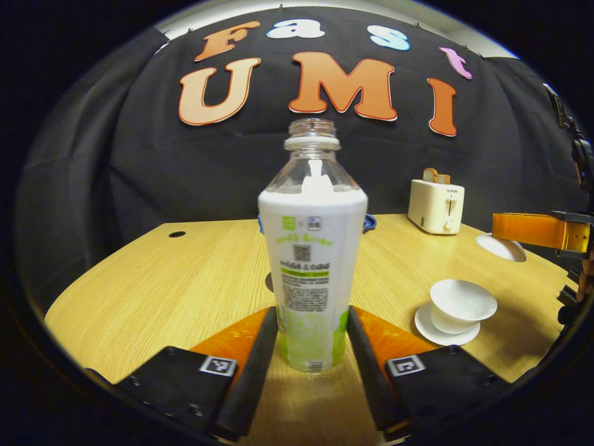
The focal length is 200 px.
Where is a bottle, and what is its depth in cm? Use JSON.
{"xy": [311, 200], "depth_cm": 8.5}
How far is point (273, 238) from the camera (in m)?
0.098
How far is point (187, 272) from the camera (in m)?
0.313
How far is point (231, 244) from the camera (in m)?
0.452
